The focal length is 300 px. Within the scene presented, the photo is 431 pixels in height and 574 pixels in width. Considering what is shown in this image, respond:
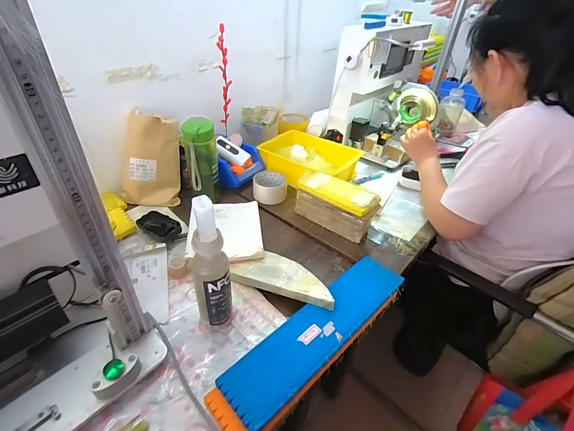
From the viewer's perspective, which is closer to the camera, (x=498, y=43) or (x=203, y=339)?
(x=203, y=339)

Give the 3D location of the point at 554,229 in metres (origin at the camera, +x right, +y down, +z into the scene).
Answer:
(0.488, 0.025, 0.598)

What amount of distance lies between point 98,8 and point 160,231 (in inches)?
16.89

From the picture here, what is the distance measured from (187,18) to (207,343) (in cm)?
68.3

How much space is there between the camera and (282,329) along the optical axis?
464mm

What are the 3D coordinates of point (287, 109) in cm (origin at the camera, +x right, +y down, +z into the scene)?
(-0.1, -36.3, 103.1)

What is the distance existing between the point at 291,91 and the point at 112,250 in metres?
0.845

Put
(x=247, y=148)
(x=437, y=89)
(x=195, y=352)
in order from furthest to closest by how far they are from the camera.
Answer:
(x=437, y=89) → (x=247, y=148) → (x=195, y=352)

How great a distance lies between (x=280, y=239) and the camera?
630 millimetres

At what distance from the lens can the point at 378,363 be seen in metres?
1.077

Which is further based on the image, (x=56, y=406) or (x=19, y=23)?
(x=56, y=406)

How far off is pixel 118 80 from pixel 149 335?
0.519m

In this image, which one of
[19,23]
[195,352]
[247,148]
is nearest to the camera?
[19,23]

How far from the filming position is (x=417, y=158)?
2.520ft

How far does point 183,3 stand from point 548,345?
40.71 inches

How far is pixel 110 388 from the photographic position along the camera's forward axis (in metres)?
0.367

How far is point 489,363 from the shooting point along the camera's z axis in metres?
0.747

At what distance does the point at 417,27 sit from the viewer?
890 millimetres

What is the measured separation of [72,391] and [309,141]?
0.752m

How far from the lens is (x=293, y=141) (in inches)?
34.90

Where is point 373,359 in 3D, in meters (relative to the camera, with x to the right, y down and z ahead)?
(0.291, 0.493, 1.083)

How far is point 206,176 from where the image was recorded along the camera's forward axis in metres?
0.671

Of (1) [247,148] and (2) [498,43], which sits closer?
(2) [498,43]
